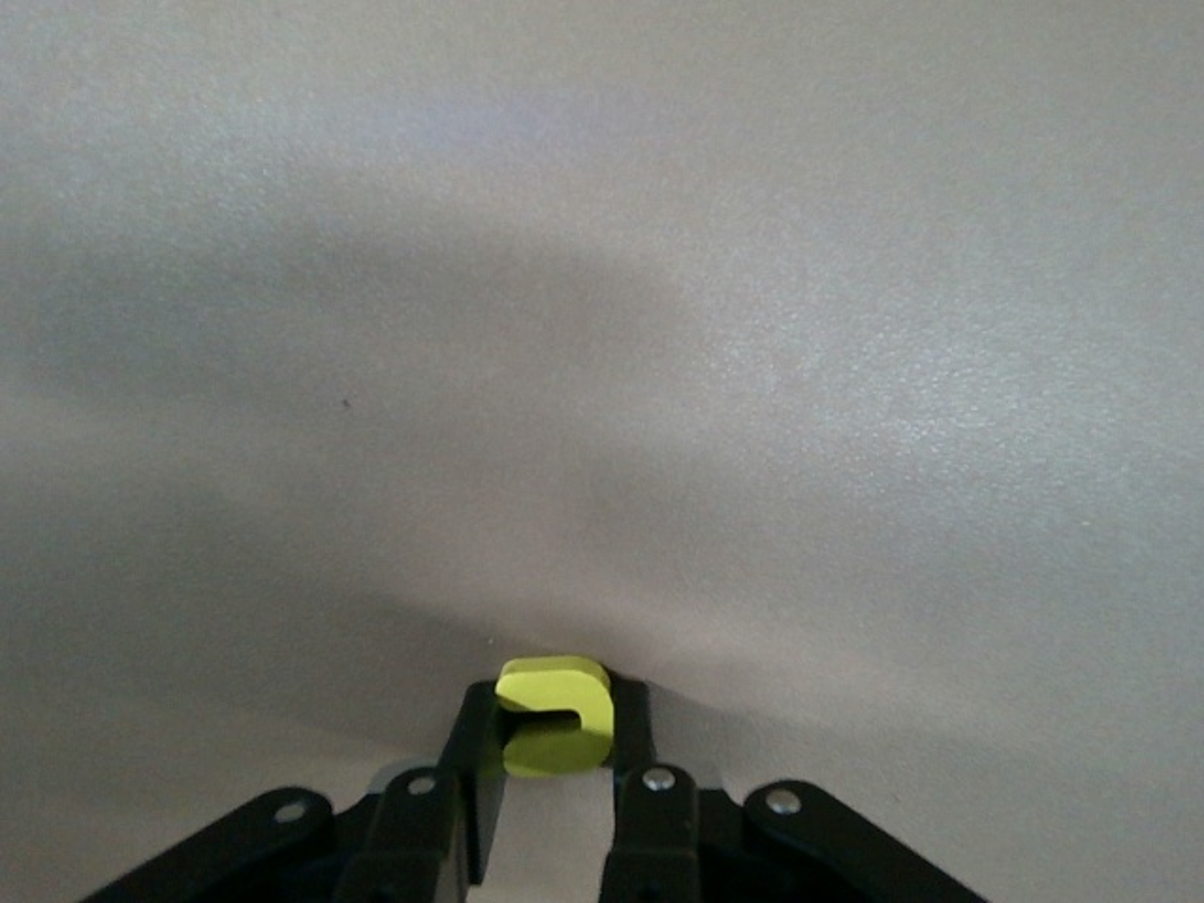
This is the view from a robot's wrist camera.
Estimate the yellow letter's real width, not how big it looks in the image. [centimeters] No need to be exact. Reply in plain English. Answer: roughly 2 cm
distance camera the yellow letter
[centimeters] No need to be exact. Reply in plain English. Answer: Its depth is about 15 cm.
